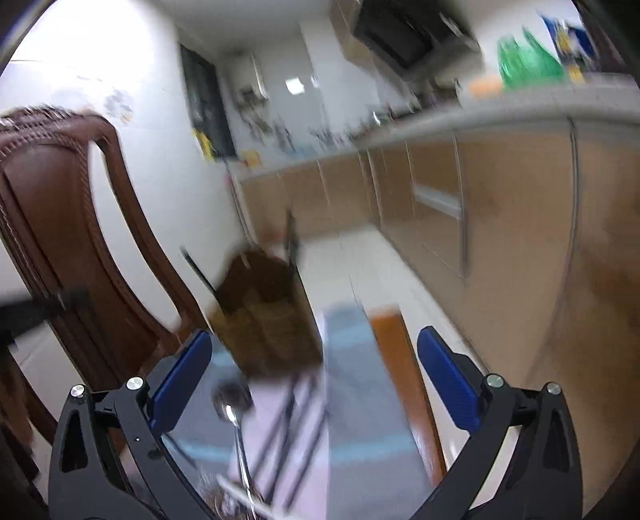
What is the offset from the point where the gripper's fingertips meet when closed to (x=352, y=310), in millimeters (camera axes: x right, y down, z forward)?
(66, 59, 330)

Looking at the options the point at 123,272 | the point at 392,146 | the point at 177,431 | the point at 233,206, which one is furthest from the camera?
the point at 233,206

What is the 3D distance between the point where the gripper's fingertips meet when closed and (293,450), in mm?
224

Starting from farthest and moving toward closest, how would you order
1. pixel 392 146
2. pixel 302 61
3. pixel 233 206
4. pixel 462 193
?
pixel 302 61 > pixel 233 206 > pixel 392 146 > pixel 462 193

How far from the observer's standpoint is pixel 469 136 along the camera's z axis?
0.476 m

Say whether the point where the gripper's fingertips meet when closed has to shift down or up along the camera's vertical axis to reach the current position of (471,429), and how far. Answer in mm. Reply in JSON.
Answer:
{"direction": "down", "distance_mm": 17}

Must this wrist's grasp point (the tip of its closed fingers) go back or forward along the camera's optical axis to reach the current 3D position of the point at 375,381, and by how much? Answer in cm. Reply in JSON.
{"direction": "forward", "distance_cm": 17.1}

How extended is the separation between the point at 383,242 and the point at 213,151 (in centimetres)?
153.0

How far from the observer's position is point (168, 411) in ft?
0.200

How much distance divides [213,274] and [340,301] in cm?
76.7

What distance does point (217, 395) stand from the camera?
0.307 m

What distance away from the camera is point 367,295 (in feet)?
4.228

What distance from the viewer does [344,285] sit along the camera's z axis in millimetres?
1459

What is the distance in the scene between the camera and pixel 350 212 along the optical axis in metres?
2.256

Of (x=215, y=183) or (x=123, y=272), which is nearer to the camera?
(x=123, y=272)

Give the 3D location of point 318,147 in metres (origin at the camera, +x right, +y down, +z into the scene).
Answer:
(0.019, -1.126, 2.296)

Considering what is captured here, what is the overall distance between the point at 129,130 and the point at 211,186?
826 mm

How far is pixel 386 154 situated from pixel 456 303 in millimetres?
877

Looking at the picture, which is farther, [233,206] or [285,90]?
[285,90]

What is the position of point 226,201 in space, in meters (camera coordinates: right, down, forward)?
(-0.695, -0.450, 1.778)

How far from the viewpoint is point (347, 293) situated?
1358 mm

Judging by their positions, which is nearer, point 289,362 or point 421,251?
point 289,362

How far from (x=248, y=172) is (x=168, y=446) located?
2.195 meters

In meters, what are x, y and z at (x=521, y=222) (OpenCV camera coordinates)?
(0.431, -0.079, 0.381)

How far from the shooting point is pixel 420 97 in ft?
3.352

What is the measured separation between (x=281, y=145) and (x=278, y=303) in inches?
98.01

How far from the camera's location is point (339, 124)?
2.095 m
